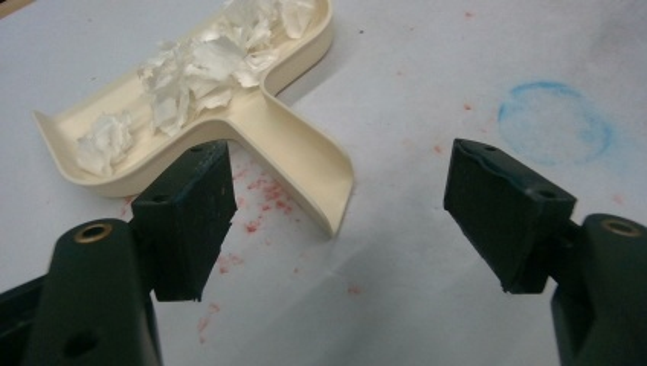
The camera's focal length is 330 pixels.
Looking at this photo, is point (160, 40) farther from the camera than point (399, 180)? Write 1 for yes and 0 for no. 1
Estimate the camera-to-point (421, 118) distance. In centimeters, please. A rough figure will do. around 17 centimeters
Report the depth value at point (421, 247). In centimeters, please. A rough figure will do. around 13 centimeters
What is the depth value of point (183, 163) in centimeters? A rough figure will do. around 9 centimeters
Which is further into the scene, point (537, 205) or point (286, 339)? point (286, 339)
